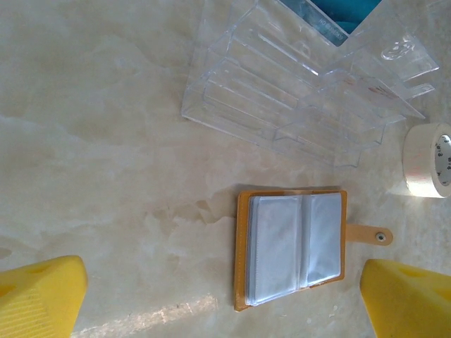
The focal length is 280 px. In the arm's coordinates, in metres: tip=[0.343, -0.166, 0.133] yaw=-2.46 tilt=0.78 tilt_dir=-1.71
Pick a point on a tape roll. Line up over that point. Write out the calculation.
Tape roll: pixel (428, 160)
Where the gripper would land: (122, 226)
Gap right in the image ≈ 0.415 m
Gap up in the image ≈ 0.062 m
Image right, in the arm's axes = (cos(yaw), sin(yaw)) = (cos(-2.46), sin(-2.46)) = (-0.777, -0.630)
Image up, in the arm's axes = (-sin(yaw), cos(yaw)) = (0.630, -0.777)
Move = gap right × image right + gap up × image up = 0.415 × (-0.777, -0.630) + 0.062 × (0.630, -0.777) = (-0.283, -0.310) m
New position = tip + move = (0.343, -0.166) + (-0.283, -0.310) = (0.060, -0.476) m
Length of the move = √((-0.283)² + (-0.310)²) = 0.420 m
Lined up before moving (within 0.02 m)? 0.420 ≥ 0.02, so no
